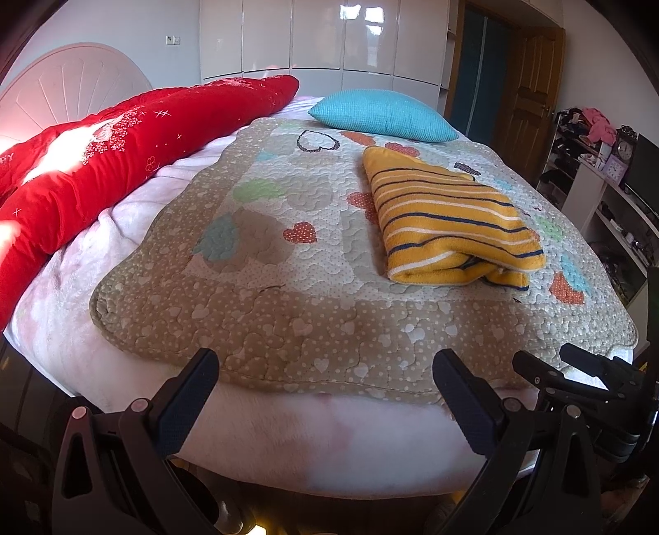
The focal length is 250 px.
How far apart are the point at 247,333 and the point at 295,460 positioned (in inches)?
4.28

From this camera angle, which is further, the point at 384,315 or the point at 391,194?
the point at 391,194

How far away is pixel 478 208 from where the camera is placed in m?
0.267

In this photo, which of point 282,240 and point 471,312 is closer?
point 471,312

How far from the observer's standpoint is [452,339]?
20.2cm

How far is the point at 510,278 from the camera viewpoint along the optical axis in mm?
243

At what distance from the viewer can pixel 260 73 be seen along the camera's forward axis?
5.379 ft

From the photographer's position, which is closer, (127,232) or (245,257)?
(245,257)

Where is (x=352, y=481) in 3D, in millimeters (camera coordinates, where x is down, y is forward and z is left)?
(146, 134, -19)

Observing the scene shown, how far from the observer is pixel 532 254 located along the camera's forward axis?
234mm

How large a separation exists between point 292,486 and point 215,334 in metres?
0.136

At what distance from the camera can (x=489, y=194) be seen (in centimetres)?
28.5

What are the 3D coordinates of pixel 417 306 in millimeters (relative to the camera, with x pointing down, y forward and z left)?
(30, 227, -86)

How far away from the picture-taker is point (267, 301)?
0.228m

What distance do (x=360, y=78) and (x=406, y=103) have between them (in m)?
1.547

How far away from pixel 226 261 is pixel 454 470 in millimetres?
297

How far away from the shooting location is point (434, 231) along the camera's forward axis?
0.247 meters

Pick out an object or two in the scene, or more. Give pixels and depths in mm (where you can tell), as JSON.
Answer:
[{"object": "white headboard", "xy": [69, 82]}, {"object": "quilted heart-pattern bedspread", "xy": [288, 296], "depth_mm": 235}, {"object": "red duvet", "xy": [123, 156], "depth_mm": 336}]
